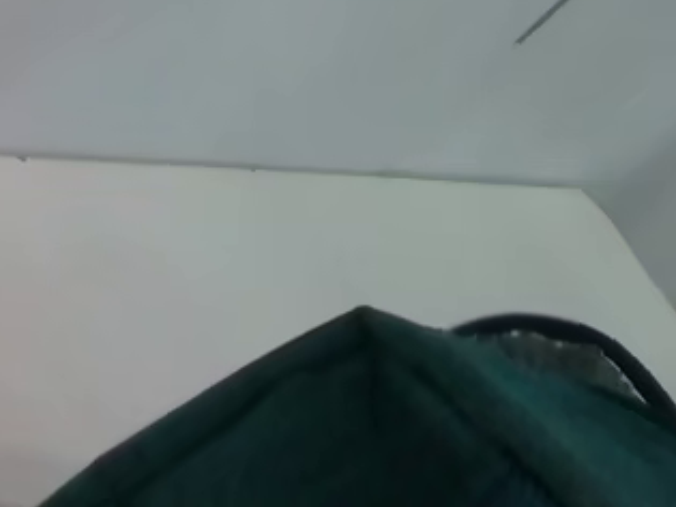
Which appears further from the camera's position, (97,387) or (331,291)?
(331,291)

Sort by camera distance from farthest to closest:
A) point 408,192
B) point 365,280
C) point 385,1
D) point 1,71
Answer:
point 408,192, point 365,280, point 385,1, point 1,71

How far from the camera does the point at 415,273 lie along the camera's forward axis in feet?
2.074

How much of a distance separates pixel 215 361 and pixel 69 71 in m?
0.118

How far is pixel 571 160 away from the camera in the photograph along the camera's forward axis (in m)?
0.811

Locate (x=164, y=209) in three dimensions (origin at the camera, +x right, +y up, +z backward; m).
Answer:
(-0.068, 0.017, -0.519)

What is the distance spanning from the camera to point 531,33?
0.611m

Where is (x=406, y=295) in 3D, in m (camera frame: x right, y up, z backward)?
(0.032, -0.020, -0.614)

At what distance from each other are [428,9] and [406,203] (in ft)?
0.516

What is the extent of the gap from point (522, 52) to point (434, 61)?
64mm

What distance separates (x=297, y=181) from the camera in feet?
1.976

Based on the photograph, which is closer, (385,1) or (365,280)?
(385,1)

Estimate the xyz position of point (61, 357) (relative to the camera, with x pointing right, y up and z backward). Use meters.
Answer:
(-0.088, -0.033, -0.431)

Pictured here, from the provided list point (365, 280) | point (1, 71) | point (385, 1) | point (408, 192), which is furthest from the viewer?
point (408, 192)

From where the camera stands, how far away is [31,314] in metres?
0.433

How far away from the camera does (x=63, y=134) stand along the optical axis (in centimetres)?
47.4

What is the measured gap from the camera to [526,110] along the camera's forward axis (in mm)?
694

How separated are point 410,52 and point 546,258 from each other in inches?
9.18

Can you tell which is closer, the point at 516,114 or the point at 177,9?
the point at 177,9

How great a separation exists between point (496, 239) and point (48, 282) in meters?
0.332

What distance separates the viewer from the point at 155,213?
512mm

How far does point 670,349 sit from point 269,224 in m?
0.341

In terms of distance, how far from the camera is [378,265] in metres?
0.611
